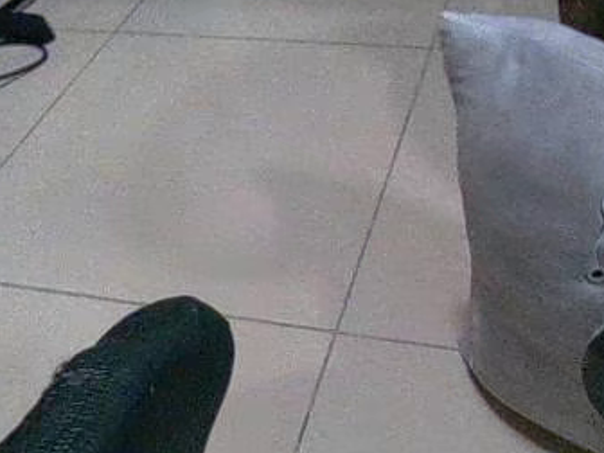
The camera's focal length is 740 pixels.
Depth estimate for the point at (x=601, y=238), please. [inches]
The depth is 18.0 inches.
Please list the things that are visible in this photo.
The photo shows a tiled floor, a grey item with a smooth surface, a dark rounded item with a textured patch, and a black object with a cable-like loop.
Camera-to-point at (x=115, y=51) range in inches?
About 48.9 inches.
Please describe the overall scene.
The view looks down on a pale tiled floor with dark grout lines. A grey item stands at the right edge, and a dark, rounded item extends into view from the lower left. A black object with a thin loop lies in the upper left corner, and the image is somewhat grainy.
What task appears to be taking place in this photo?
No particular task can be determined with confidence from this single photo, as nothing is clearly being grasped or moved.
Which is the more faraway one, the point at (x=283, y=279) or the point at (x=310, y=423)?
the point at (x=283, y=279)
